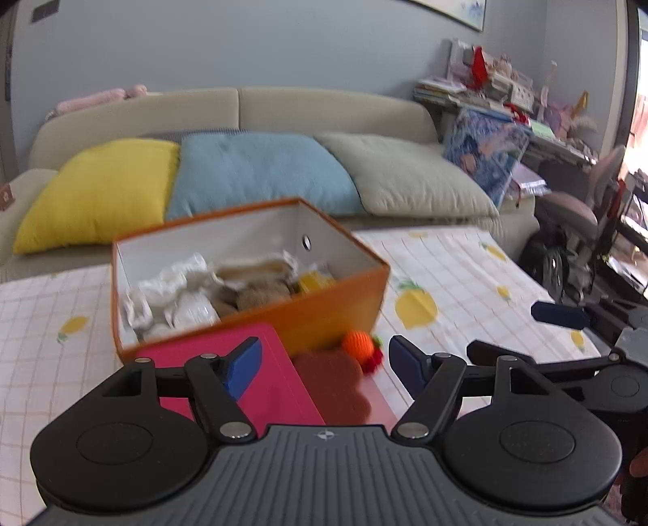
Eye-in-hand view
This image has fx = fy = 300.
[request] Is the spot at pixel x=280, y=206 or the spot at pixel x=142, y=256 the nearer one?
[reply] The spot at pixel x=142, y=256 is nearer.
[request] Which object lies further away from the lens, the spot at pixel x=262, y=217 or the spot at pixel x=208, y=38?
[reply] It would be the spot at pixel x=208, y=38.
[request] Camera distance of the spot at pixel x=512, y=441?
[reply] It's about 49 millimeters away.
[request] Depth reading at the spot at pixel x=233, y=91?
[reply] Depth: 1031 millimeters.
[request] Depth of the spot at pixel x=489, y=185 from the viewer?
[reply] Estimated at 854 millimeters.
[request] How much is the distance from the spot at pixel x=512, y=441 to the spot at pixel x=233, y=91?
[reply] ~1313 millimeters
